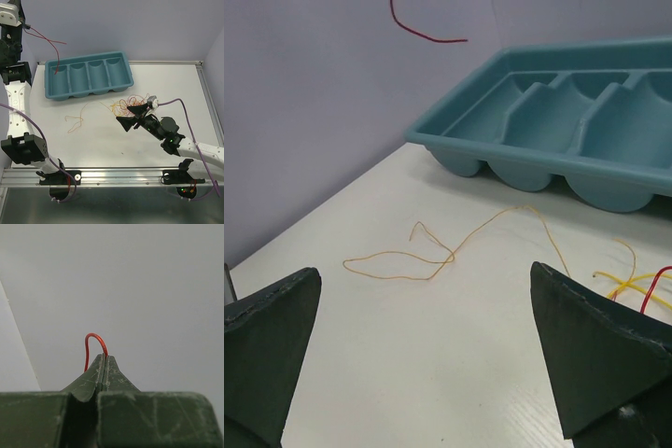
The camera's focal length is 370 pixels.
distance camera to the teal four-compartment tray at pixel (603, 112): 19.1 in
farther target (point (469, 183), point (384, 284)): point (469, 183)
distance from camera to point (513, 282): 16.6 in
